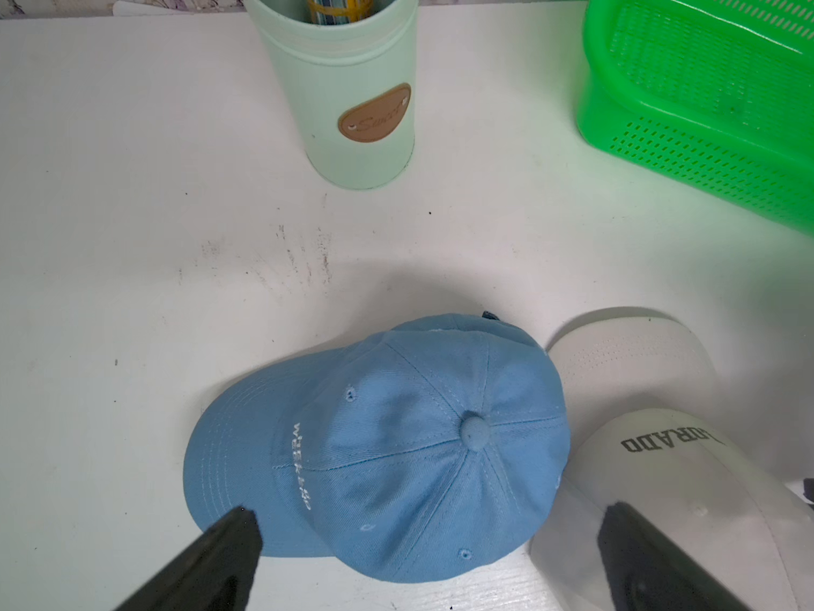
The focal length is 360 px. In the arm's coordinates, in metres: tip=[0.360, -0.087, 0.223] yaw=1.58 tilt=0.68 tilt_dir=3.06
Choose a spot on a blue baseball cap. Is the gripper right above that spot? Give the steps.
Blue baseball cap: pixel (390, 448)
Where the gripper would land: (419, 460)
Error right in the picture ≈ -0.015 m
Error up in the picture ≈ 0.005 m
Picture right, in the arm's axes = (cos(yaw), sin(yaw)) = (cos(1.58), sin(1.58)) = (-0.009, 1.000)
Picture up, in the arm's axes = (-sin(yaw), cos(yaw)) = (-1.000, -0.009)
Move = error right × picture right + error up × picture up = -0.015 × (-0.009, 1.000) + 0.005 × (-1.000, -0.009) = (-0.005, -0.015) m
Target = tip + move = (0.360, -0.087) + (-0.005, -0.015) = (0.355, -0.102) m
Distance to move = √((-0.005)² + (-0.015)²) = 0.016 m
Lined up (within 0.02 m)? 0.016 < 0.02, so yes
